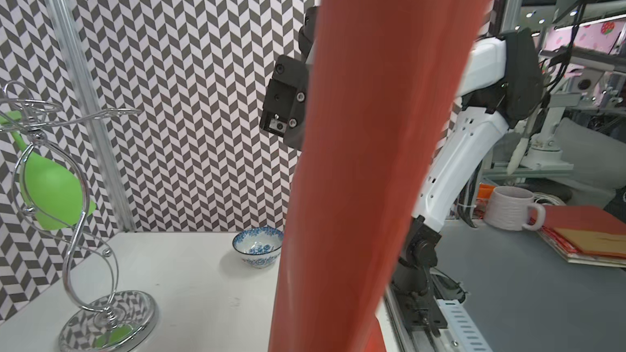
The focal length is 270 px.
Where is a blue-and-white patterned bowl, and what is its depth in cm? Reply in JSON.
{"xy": [258, 242], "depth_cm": 64.9}
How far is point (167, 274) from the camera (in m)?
0.594
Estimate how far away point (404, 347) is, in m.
0.426
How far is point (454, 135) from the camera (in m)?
0.451
